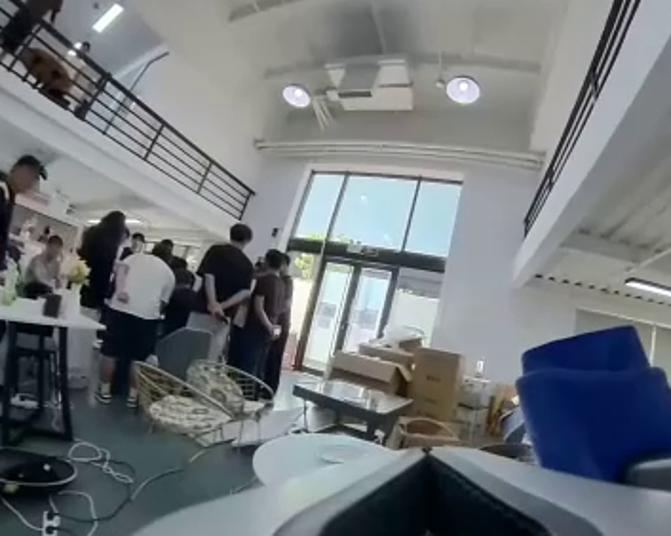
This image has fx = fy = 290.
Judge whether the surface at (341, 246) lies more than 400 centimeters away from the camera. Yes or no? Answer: yes
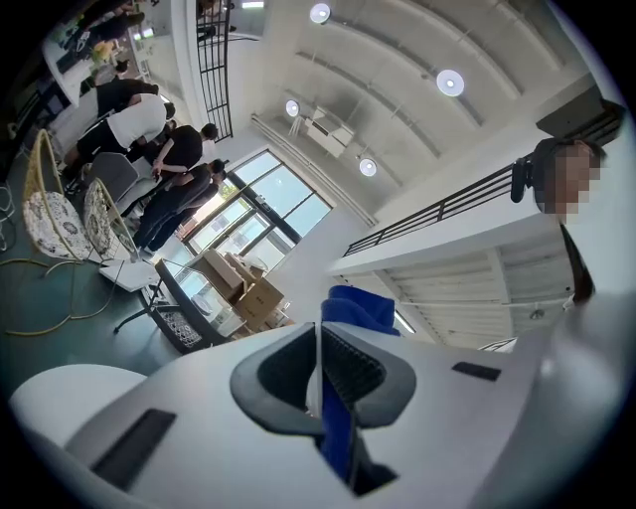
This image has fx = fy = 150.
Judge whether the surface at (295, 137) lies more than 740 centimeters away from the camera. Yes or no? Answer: no
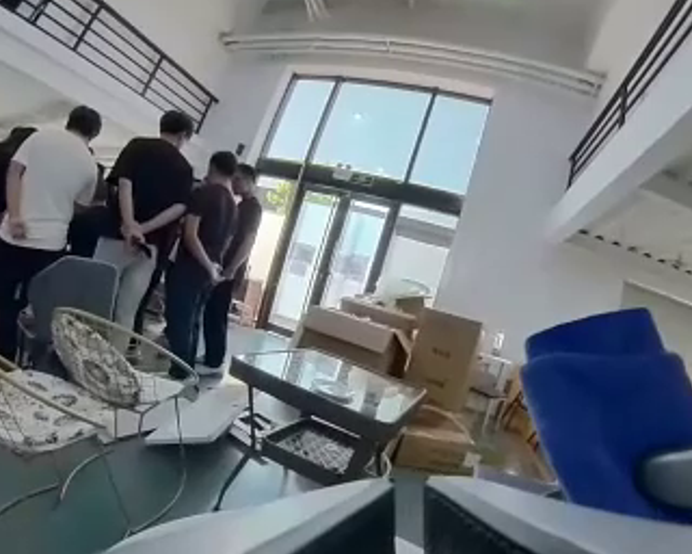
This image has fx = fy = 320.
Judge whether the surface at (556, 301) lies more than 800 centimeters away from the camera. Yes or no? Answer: no
